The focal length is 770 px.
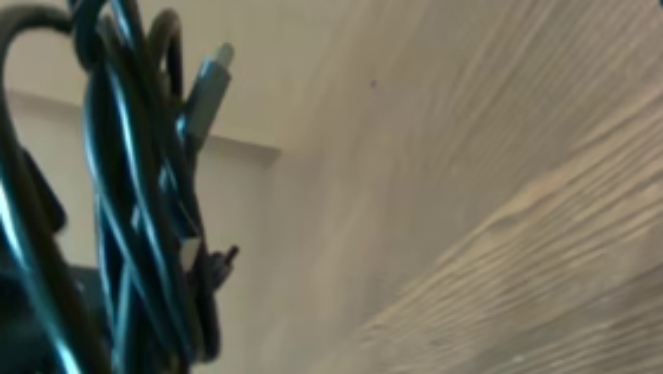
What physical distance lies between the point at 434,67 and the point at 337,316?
240 millimetres

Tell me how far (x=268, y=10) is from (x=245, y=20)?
3.2 centimetres

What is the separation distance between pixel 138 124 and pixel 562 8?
0.30 metres

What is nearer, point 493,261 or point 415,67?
point 493,261

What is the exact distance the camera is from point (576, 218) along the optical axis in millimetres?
340

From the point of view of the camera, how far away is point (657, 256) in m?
0.28

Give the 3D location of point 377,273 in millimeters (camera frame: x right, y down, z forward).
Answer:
(35, 66, 585)

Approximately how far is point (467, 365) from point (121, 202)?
30.9 cm

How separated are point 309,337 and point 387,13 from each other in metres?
0.32

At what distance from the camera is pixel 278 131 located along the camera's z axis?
1.08 meters

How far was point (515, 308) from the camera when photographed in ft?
1.23

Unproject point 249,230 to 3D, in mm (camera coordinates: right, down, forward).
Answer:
(-123, 66, 1144)

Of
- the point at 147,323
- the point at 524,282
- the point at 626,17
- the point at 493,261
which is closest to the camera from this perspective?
the point at 147,323

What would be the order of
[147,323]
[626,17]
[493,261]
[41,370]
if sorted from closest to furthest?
[147,323]
[41,370]
[626,17]
[493,261]

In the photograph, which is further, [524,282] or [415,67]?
[415,67]

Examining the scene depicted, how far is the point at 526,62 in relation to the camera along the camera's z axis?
1.358 ft

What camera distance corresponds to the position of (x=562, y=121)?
36.7 cm

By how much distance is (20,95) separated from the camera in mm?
1054

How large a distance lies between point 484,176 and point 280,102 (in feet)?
1.99

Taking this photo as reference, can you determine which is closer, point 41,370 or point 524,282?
point 41,370

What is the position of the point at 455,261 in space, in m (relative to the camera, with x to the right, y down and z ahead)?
(0.072, 0.044, 0.453)

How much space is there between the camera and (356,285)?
0.63 metres

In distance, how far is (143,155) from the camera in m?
0.14
